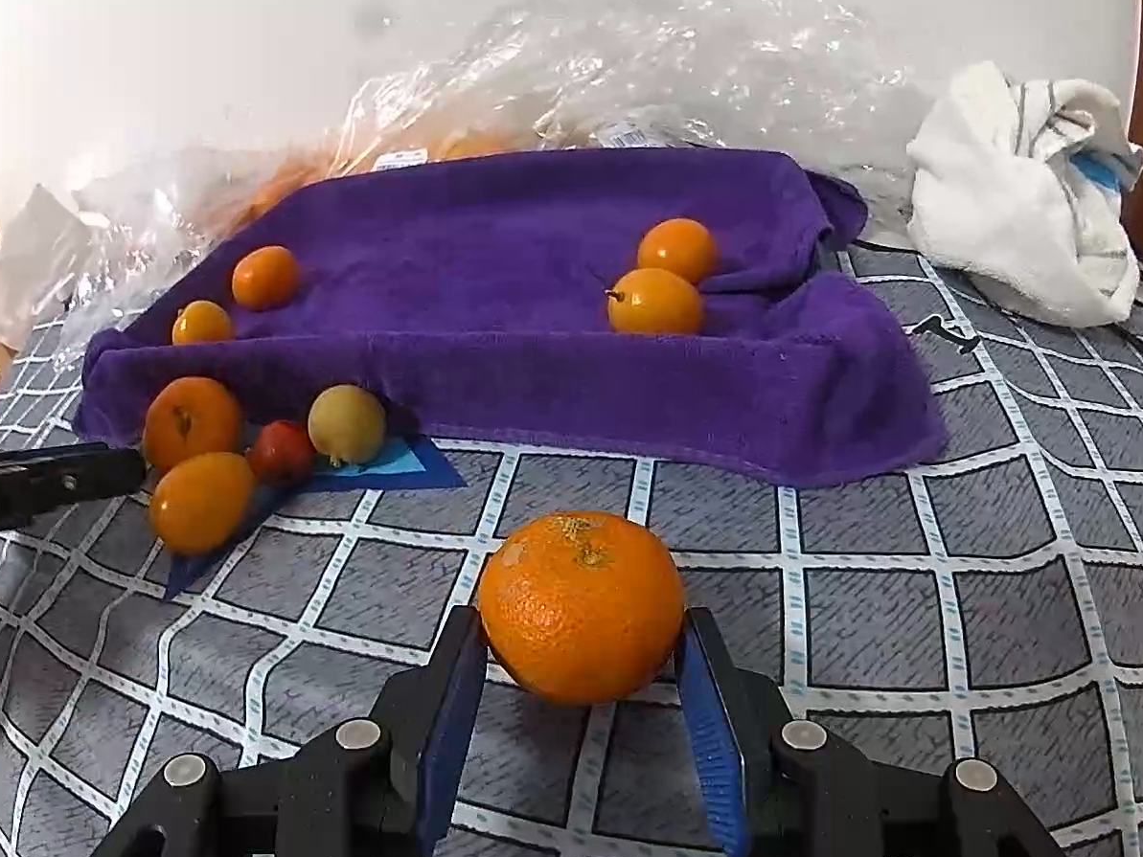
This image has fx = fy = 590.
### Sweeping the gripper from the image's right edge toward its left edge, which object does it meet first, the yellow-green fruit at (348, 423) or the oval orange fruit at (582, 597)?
The oval orange fruit.

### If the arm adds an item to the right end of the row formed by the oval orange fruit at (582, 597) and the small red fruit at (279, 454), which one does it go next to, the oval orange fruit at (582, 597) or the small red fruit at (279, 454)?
The oval orange fruit.

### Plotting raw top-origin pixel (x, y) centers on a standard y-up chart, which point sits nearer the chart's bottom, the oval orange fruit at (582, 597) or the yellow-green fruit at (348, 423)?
The yellow-green fruit.

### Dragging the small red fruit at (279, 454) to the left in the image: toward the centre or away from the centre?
Away from the centre.

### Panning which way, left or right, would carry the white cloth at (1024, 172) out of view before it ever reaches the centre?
Left.

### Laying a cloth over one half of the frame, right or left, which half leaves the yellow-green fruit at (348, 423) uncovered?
Right.

